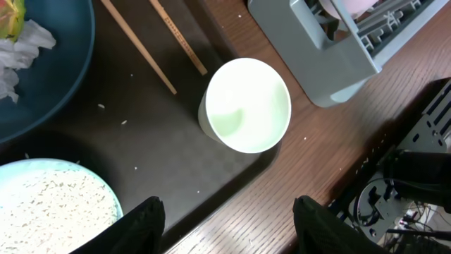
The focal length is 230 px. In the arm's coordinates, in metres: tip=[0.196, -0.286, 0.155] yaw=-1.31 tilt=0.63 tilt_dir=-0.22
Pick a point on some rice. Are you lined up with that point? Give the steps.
Rice: pixel (58, 210)
Spot straight below the gripper: (178, 172)
Gap right in the picture ≈ -0.106 m
Gap up in the picture ≈ -0.031 m
Picture right, in the arm's axes = (cos(yaw), sin(yaw)) = (cos(-1.31), sin(-1.31)) = (0.258, -0.966)
Picture up, in the arm's axes = (-sin(yaw), cos(yaw)) = (0.966, 0.258)
Move = gap right × picture right + gap up × picture up = -0.106 × (0.258, -0.966) + (-0.031) × (0.966, 0.258) = (-0.057, 0.094) m
New position = tip + move = (0.196, -0.286) + (-0.057, 0.094) = (0.139, -0.192) m
Distance to move = √((-0.057)² + 0.094²) = 0.110 m
Lined up (within 0.02 m)? 0.110 ≥ 0.02, so no
